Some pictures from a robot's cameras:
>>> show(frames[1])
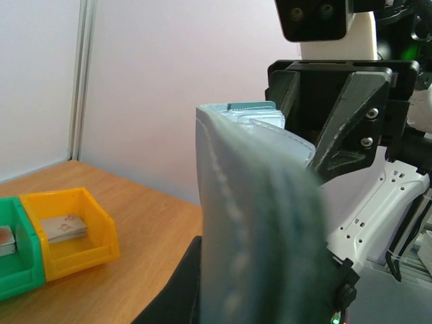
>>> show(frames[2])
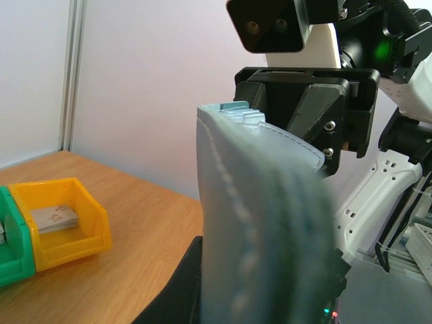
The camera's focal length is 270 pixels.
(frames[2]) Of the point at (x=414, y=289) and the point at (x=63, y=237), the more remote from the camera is the point at (x=414, y=289).
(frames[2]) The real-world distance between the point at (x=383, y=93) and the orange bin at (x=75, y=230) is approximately 74.5cm.
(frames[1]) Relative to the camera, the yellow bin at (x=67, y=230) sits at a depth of 52.0cm.
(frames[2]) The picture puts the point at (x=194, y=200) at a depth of 77.0cm.
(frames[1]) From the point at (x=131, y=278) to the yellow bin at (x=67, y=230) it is 16.6cm.
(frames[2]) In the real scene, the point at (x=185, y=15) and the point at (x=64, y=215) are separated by 55.6cm, point to point.
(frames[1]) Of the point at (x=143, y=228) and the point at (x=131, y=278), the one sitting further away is the point at (x=143, y=228).
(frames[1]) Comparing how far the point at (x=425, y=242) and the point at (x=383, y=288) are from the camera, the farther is the point at (x=425, y=242).
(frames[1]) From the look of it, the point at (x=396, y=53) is 24.3cm from the camera.
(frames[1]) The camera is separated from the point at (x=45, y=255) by 40.0cm.
